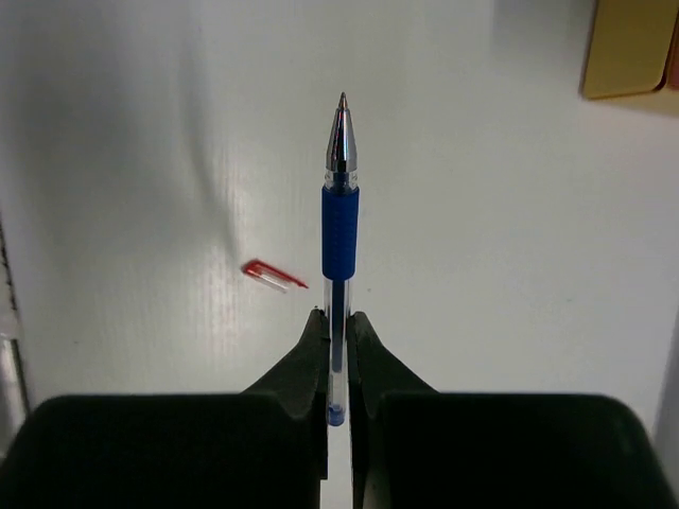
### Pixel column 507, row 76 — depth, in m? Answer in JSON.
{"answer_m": 0.354}

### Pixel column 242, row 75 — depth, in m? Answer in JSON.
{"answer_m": 0.271}

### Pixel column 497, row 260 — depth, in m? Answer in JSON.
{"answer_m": 0.394}

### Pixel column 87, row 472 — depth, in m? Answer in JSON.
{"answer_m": 0.031}

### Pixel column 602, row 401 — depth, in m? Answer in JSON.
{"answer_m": 0.035}

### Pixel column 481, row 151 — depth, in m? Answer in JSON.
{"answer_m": 0.360}

